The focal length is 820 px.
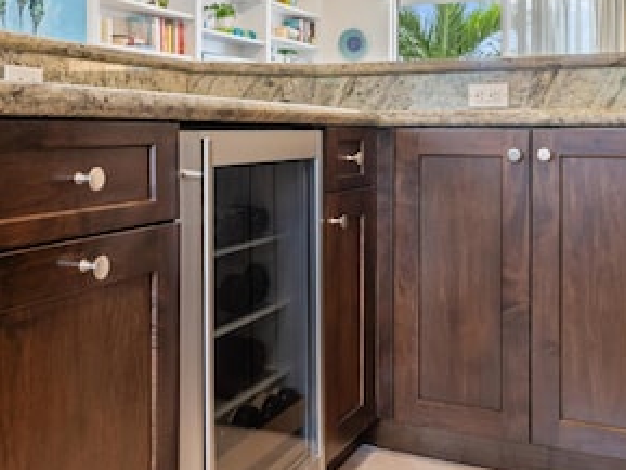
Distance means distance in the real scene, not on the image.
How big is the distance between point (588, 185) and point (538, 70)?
1.60 feet

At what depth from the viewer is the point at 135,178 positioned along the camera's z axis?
1146 millimetres

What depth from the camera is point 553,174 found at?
1974 mm

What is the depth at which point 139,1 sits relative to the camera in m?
5.56

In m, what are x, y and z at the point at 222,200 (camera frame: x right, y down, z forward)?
(-0.16, -0.06, 1.45)

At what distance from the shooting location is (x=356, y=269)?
6.75ft

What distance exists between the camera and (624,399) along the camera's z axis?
1979 mm

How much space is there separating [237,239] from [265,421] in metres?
0.41

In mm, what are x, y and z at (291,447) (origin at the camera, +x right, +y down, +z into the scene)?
(-49, 451, 1795)

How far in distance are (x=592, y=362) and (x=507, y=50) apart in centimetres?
666

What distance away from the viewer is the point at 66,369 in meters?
1.02

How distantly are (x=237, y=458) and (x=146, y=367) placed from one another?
442 millimetres

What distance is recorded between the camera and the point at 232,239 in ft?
5.02

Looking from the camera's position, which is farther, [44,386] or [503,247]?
[503,247]

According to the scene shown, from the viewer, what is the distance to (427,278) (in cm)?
214

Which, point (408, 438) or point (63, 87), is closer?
point (63, 87)

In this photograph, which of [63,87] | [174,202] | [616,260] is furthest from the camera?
[616,260]

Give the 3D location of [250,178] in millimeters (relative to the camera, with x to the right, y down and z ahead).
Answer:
(-122, -110, 1570)

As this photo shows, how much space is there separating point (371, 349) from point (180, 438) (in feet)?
3.11

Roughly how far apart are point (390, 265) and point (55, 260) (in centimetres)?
128

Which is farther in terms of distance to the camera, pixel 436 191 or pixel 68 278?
pixel 436 191

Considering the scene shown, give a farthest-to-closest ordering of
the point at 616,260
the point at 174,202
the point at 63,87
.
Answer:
the point at 616,260
the point at 174,202
the point at 63,87

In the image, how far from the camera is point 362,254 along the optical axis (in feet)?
6.88
